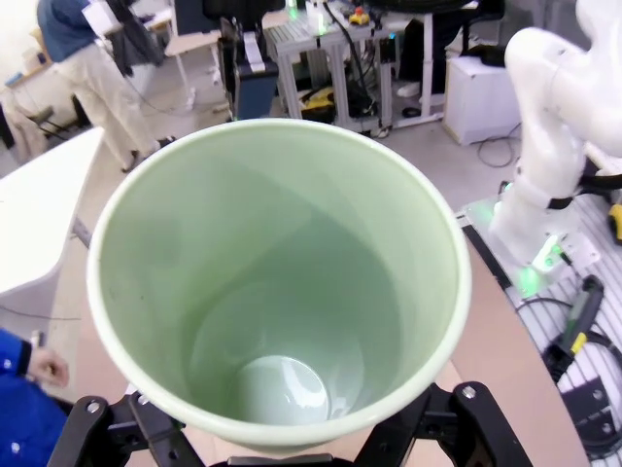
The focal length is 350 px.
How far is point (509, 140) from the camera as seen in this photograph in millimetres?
1981

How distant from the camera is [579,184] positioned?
0.433 m

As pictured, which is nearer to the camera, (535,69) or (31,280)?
(535,69)

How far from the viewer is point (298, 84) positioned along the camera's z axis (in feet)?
7.611

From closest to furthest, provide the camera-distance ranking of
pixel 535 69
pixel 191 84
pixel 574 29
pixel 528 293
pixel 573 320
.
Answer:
pixel 535 69 → pixel 573 320 → pixel 528 293 → pixel 574 29 → pixel 191 84

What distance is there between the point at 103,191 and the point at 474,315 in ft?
8.329

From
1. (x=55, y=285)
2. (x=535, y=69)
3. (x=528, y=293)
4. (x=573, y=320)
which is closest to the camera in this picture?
(x=535, y=69)

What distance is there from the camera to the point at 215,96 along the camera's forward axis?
2.859 metres

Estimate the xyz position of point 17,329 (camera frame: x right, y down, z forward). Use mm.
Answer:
(-1634, 503, 1488)

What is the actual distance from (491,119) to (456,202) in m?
0.660

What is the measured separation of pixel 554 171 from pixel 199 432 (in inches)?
23.16

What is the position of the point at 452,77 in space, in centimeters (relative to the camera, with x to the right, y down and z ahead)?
(86.3, -95.0, 177.6)

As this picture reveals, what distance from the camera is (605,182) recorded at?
1.267 ft

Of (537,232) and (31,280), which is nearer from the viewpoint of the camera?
(537,232)

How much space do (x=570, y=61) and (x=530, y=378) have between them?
0.395 metres

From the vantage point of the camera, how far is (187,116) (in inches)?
107.29

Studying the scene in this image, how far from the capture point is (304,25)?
1695mm

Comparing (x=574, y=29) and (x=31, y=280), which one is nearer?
(x=31, y=280)

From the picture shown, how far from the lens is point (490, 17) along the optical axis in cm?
177.5

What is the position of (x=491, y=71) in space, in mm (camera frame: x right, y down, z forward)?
(1037, -936, 1605)

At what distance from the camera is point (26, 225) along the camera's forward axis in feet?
2.285

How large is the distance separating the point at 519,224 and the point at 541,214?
54mm

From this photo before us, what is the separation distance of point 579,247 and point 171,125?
9.398 feet
